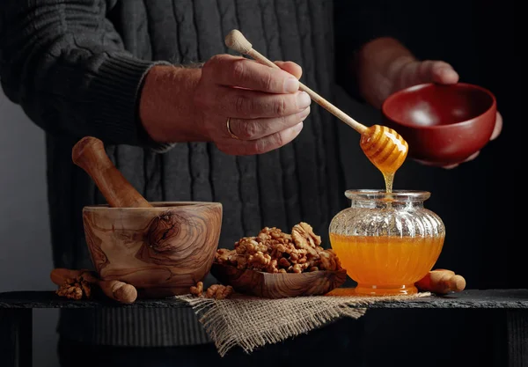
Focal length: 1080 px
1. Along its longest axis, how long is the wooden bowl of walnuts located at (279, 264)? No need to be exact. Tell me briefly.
Best guess, 107 mm.
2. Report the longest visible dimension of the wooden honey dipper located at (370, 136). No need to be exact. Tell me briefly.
It's 186 mm long.
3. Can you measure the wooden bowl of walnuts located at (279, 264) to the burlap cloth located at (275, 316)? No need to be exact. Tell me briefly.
Close to 53 mm.
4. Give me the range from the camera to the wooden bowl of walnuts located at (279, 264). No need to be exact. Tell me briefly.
The depth is 884 mm.
